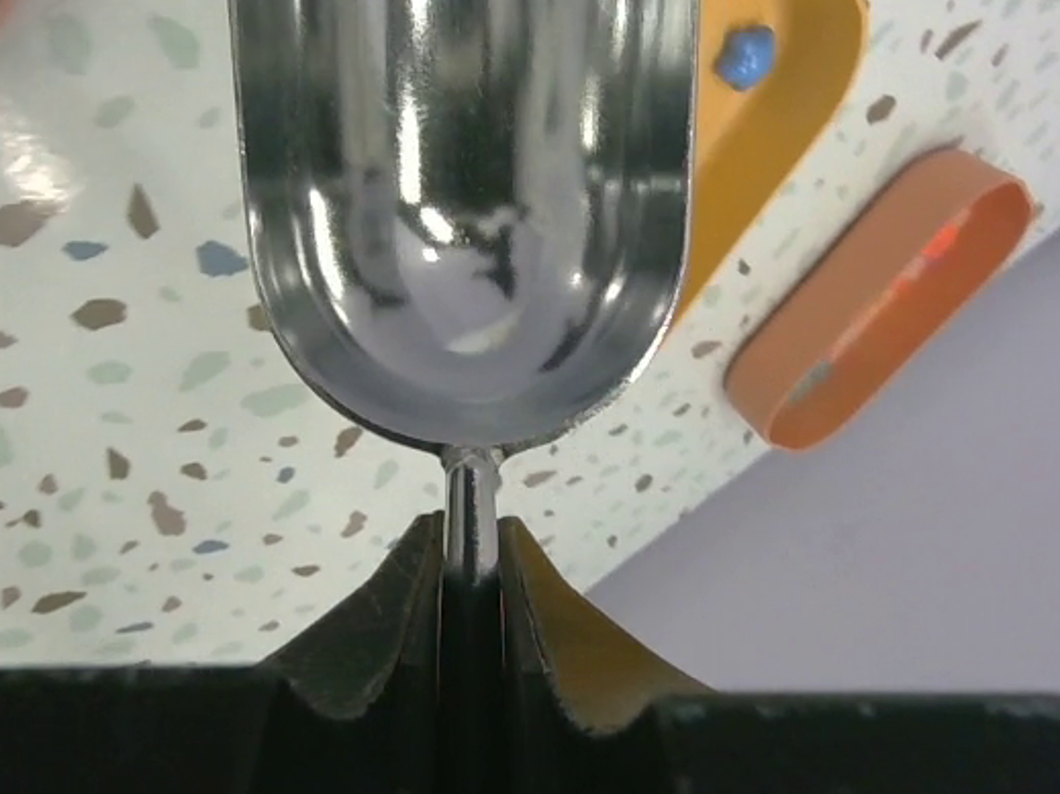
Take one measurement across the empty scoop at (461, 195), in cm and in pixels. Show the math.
Physical span ≈ 7.7 cm
Opposite edges: (244, 195), (691, 195)
Apparent span = 691 - 244 = 447 px
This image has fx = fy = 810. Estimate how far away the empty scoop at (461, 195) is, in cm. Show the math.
Depth = focal length · physical span / apparent span = 810 · 7.7 / 447 = 14.0 cm
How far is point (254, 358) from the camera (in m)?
0.302
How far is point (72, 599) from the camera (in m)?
0.342
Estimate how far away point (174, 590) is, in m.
0.372
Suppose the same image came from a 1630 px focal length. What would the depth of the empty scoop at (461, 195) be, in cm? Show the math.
Depth = focal length · physical span / apparent span = 1630 · 7.7 / 447 = 28.1 cm
